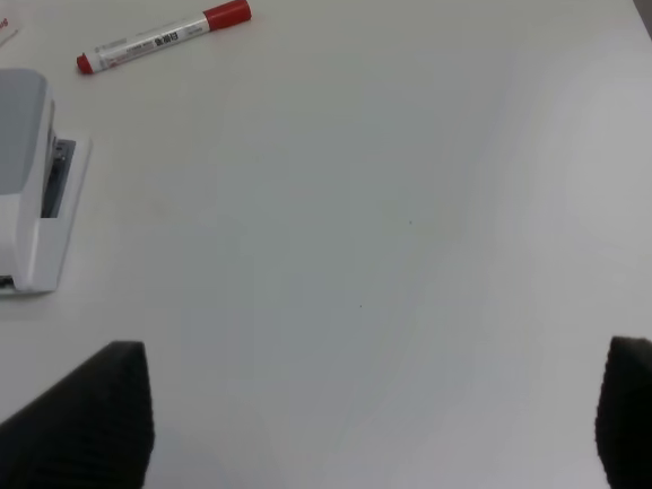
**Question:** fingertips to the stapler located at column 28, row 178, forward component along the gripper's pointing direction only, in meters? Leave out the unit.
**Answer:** 0.297

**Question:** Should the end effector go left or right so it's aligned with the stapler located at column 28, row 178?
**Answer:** left

